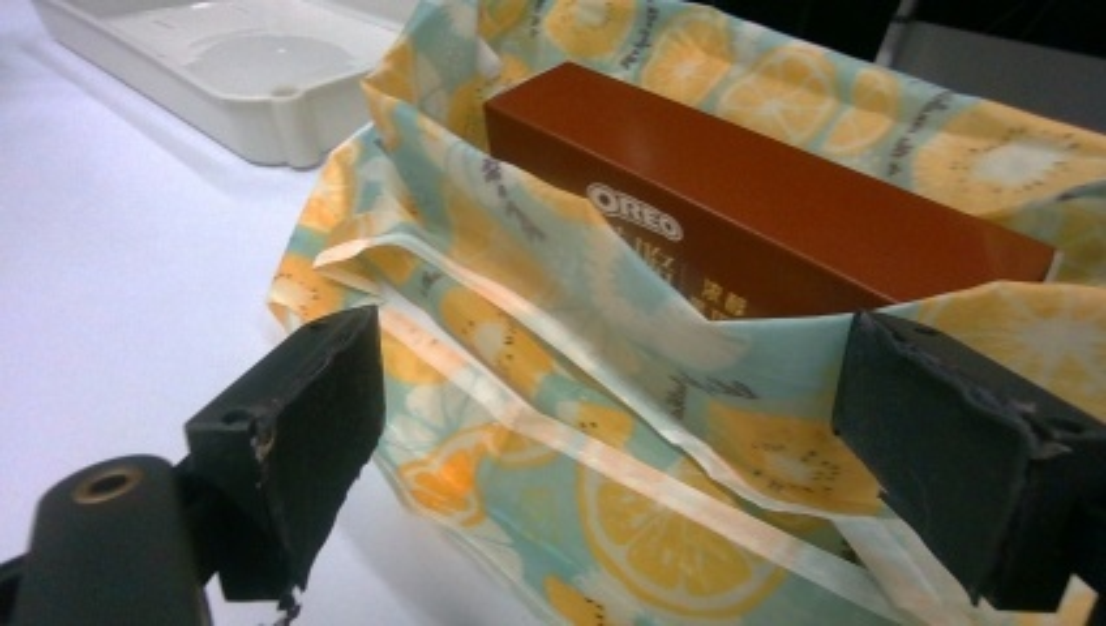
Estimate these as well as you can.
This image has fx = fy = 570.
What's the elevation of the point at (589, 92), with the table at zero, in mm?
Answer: ~55 mm.
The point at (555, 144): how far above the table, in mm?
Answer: ~49 mm.
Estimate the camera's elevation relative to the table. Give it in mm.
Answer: ~144 mm.
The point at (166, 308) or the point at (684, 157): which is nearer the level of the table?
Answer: The point at (166, 308).
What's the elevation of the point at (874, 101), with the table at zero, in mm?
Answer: ~66 mm.
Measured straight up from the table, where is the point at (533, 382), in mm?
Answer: ~18 mm.
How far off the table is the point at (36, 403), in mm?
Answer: ~0 mm.
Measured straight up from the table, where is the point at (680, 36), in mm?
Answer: ~59 mm.
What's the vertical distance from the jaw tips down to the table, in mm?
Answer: ~63 mm.
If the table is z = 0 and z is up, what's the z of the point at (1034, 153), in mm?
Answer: ~71 mm.
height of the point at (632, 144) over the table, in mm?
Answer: ~53 mm.
